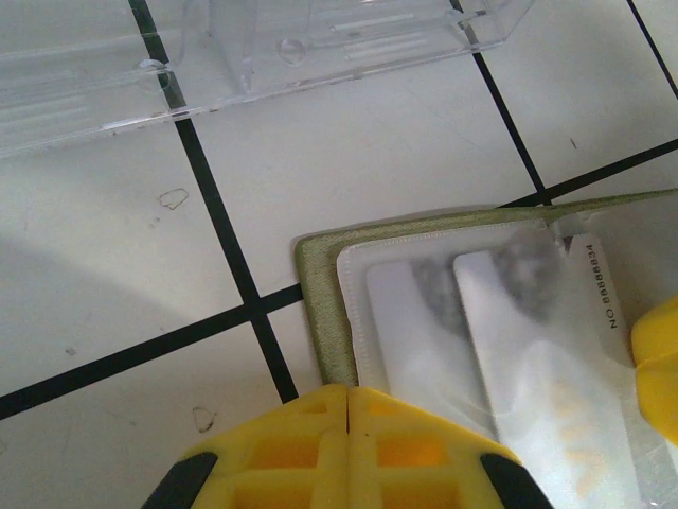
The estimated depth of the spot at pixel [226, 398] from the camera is 0.089 metres.
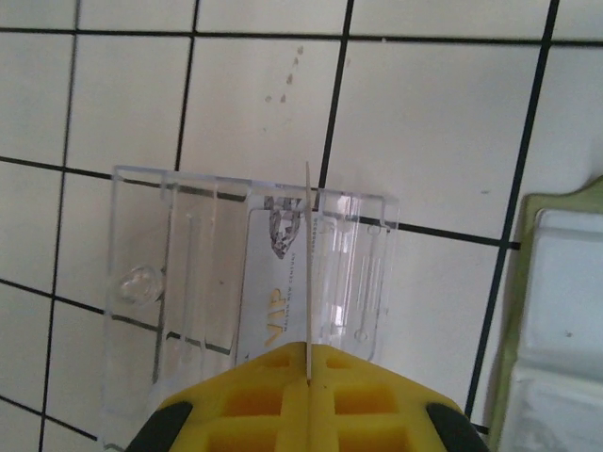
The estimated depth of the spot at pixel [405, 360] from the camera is 0.207 metres.
